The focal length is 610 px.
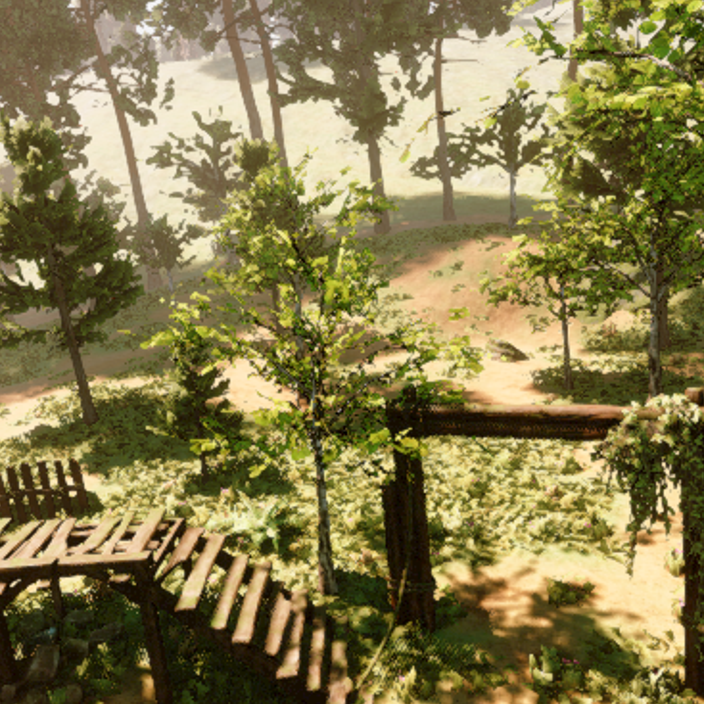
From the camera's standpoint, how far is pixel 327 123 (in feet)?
233

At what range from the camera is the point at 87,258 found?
17.2 metres

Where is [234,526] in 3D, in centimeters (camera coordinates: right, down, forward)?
(-213, 311, 1083)

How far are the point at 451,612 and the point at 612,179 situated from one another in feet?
95.2

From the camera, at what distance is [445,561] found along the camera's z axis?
10.5m

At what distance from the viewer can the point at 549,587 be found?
957cm

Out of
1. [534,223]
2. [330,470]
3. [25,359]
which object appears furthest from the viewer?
[534,223]

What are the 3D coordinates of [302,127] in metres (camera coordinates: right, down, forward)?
(-6.07, -26.04, 70.73)

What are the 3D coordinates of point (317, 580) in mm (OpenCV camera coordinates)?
(-606, 3716, 10010)

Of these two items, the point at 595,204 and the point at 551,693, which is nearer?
the point at 551,693

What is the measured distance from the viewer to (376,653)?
810cm

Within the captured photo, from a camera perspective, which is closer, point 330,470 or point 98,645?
point 98,645

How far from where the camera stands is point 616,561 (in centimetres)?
1045

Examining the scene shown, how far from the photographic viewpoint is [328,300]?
26.0ft

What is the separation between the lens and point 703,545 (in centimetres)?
731

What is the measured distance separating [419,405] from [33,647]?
6471mm

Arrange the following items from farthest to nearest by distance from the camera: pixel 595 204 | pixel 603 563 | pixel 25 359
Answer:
pixel 25 359 → pixel 595 204 → pixel 603 563

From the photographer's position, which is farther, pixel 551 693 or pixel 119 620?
pixel 119 620

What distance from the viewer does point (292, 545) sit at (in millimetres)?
10834

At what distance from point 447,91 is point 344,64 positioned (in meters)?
39.3

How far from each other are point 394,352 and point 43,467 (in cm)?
1479

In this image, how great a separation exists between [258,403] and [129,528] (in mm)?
10746

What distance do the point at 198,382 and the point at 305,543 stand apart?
435 centimetres
